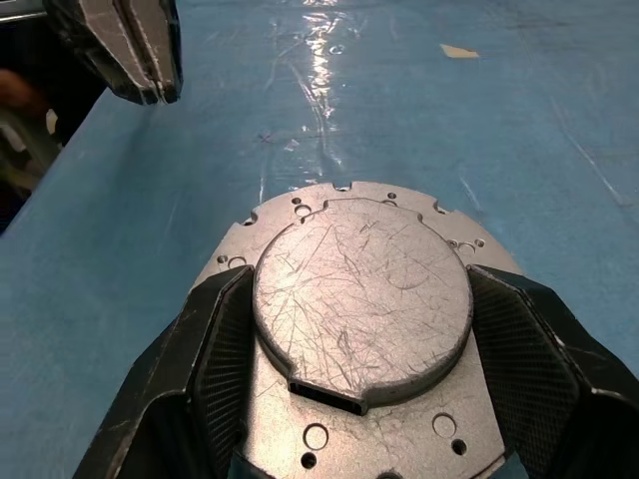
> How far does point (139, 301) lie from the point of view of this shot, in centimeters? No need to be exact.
16cm.
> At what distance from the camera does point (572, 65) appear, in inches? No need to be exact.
12in.
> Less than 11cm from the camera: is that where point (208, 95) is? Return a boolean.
False
